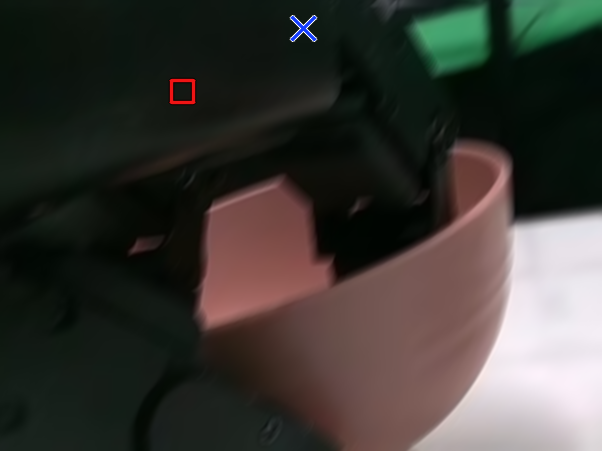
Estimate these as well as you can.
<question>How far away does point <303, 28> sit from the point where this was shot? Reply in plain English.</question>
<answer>The depth of point <303, 28> is 9.2 centimeters.</answer>
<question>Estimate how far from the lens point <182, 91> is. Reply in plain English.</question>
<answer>The range from the camera to point <182, 91> is 7.9 centimeters.</answer>
